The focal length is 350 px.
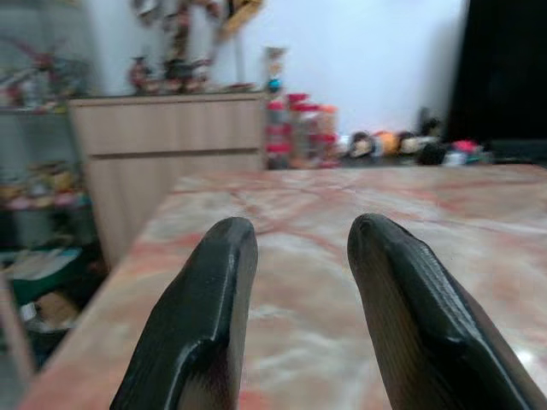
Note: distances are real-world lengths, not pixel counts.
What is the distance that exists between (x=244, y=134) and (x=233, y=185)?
1.137 ft

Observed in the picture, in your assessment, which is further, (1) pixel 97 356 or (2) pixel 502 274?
(2) pixel 502 274

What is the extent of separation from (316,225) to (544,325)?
0.293 metres

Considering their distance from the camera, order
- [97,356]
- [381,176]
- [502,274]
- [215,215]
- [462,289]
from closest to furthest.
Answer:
[462,289]
[97,356]
[502,274]
[215,215]
[381,176]

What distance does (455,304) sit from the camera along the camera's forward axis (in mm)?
61

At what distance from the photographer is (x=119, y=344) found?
30.4 cm

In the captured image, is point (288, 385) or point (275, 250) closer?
point (288, 385)

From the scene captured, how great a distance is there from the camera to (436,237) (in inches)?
19.01

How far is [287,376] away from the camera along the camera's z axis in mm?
267

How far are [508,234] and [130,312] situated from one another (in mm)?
509

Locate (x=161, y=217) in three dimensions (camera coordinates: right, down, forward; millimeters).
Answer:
(-192, 21, 575)

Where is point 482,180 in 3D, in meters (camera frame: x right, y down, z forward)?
(0.499, -0.059, 0.820)

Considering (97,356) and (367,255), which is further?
(97,356)

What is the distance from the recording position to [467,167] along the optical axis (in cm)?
89.0

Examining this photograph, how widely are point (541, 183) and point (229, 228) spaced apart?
0.961 meters

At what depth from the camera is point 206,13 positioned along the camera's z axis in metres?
1.286

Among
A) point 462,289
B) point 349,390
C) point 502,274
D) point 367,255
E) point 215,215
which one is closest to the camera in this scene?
point 462,289

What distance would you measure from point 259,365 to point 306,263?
16.6 cm

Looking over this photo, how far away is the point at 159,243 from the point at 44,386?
9.20 inches

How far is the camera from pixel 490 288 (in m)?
0.370

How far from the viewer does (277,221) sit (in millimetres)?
542

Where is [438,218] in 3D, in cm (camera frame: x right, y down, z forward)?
(26.1, 2.1, 54.5)

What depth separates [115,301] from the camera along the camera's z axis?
1.179 feet
